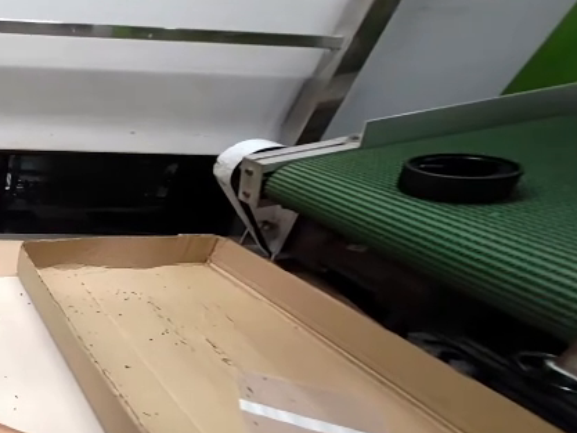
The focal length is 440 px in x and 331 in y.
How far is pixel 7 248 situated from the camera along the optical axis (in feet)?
1.973

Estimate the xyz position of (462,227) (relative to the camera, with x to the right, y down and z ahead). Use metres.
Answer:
(0.116, 0.011, 0.495)

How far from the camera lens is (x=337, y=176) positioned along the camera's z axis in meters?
0.595

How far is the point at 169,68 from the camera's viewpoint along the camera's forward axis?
25.09 inches

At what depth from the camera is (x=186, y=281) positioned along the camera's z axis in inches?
26.92

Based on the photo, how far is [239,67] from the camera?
694 millimetres

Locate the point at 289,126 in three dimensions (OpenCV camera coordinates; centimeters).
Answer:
(0.6, -17.9, 80.5)

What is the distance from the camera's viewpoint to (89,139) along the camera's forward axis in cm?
65.0

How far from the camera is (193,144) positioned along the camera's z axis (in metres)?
0.771

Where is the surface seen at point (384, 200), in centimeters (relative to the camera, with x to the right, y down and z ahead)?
(7.6, -2.0, 54.5)

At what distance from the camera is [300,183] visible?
59.9 centimetres

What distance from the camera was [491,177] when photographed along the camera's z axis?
0.525 meters
